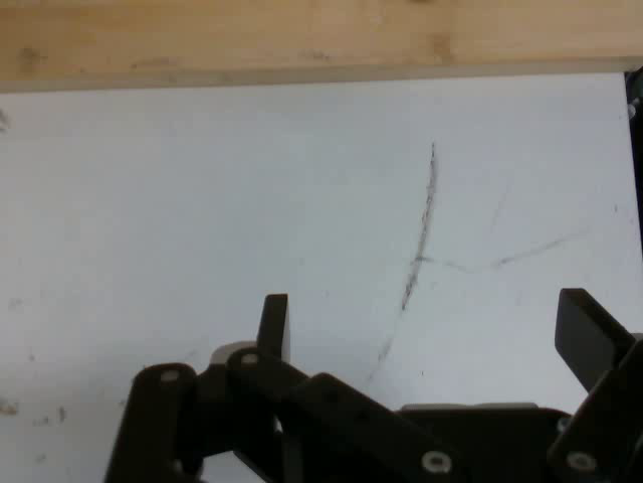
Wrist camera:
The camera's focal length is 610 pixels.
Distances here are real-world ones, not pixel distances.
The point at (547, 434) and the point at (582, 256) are 25.1 cm apart.
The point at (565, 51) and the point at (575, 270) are 12.6 cm apart.
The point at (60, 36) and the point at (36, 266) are 12.9 cm apart.
